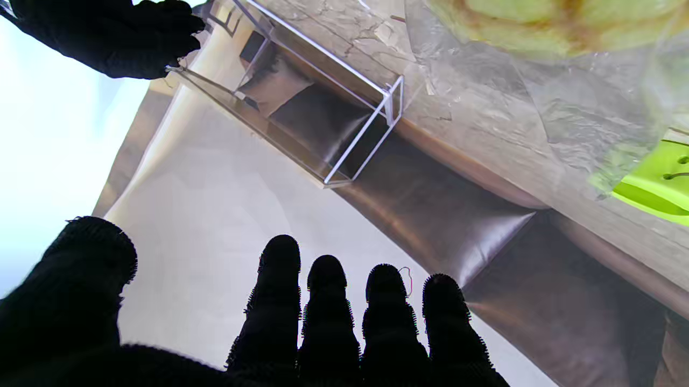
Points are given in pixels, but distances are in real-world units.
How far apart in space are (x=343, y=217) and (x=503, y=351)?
1.201 feet

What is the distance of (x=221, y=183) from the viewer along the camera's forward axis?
83.0cm

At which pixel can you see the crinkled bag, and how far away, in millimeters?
(565,113), 209 millimeters

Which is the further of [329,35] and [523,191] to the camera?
[523,191]

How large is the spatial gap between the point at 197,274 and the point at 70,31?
0.66 meters

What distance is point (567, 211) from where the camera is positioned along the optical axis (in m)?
0.45

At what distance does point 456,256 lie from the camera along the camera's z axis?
528mm

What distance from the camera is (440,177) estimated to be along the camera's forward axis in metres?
0.58

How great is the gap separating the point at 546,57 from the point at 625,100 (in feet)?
0.16

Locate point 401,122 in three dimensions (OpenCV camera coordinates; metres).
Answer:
(0.141, -0.178, 0.642)

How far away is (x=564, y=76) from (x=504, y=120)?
0.396ft

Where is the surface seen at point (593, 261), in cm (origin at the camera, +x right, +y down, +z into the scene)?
(39.8, 9.0, 45.1)

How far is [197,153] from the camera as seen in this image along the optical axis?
3.004ft

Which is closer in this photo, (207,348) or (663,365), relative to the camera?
(663,365)

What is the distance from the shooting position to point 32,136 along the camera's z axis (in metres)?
0.94

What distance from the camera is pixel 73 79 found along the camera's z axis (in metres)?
0.92

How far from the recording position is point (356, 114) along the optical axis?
0.70 m
